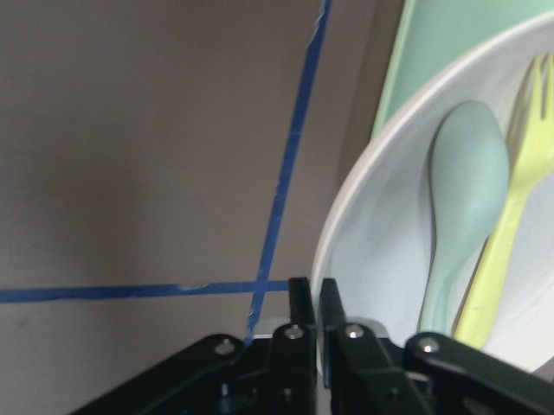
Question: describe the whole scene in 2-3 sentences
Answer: A black gripper at the bottom of the view is at the rim of a white dish holding a pale green spoon and a yellow fork. The dish is on the right, with a light green object partly visible behind it. The left side is a plain brownish-grey surface with blue lines crossing it.

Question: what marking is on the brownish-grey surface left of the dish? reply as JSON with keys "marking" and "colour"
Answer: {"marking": "crossing lines", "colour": "blue"}

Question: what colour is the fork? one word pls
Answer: Yellow

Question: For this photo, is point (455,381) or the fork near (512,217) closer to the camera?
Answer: point (455,381)

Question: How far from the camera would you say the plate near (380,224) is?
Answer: 164 mm

